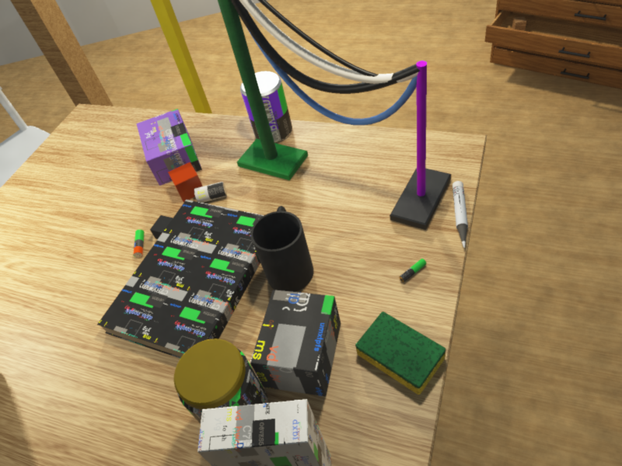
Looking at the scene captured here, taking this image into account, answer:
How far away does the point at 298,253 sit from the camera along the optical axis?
0.679 metres

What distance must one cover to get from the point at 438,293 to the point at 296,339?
21.4cm

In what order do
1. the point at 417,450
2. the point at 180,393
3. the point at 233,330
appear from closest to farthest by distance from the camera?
the point at 180,393
the point at 417,450
the point at 233,330

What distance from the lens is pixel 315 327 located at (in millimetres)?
607

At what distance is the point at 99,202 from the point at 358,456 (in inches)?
25.17

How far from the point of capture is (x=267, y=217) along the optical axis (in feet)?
2.296

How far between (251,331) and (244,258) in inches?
4.40

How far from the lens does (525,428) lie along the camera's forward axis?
4.608 feet

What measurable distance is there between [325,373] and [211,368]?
0.465ft

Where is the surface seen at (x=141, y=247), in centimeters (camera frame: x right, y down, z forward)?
(-27.3, 2.3, 82.0)

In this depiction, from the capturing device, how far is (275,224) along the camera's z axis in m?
0.715

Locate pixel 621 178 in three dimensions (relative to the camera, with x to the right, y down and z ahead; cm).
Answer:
(116.2, -20.5, 191.1)

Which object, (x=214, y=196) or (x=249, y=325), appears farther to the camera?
(x=214, y=196)

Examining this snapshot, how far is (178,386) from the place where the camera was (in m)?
0.537

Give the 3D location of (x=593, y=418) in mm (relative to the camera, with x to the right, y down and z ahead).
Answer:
(771, 506, 1393)

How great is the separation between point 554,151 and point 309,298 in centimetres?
177.6

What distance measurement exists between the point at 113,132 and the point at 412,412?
820 millimetres

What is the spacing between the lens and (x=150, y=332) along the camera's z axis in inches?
27.34

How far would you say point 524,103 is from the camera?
89.34 inches

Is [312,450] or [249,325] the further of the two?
[249,325]

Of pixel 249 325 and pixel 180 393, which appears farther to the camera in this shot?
pixel 249 325

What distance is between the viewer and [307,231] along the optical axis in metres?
0.798

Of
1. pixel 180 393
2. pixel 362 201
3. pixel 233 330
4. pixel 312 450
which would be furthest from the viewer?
pixel 362 201
